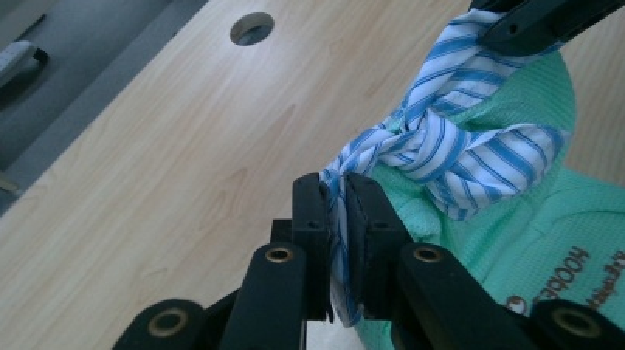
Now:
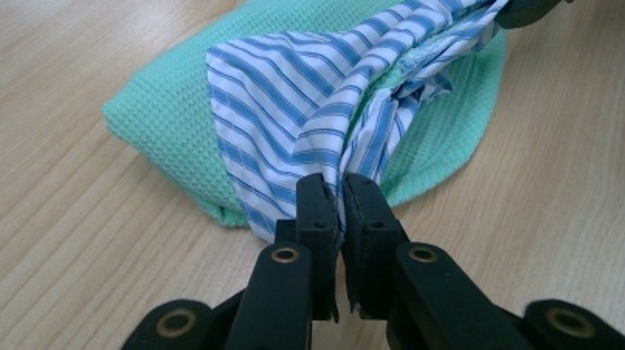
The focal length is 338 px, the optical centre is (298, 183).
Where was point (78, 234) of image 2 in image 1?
out of view
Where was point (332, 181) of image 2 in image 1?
moved
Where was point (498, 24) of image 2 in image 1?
moved
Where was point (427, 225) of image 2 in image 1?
out of view
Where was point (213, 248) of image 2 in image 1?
out of view
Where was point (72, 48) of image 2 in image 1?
hidden
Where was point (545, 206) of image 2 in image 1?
out of view
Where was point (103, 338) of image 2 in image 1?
out of view
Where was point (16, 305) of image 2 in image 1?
out of view
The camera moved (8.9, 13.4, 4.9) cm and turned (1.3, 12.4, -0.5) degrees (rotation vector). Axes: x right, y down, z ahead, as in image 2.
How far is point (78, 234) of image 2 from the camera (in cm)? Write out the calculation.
Same point in image 1: out of view, so can't triangulate
Estimated depth ≈ 13.2 cm
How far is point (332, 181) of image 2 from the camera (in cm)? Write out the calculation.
Same point in image 1: it moved, so can't triangulate
Estimated depth ≈ 9.8 cm
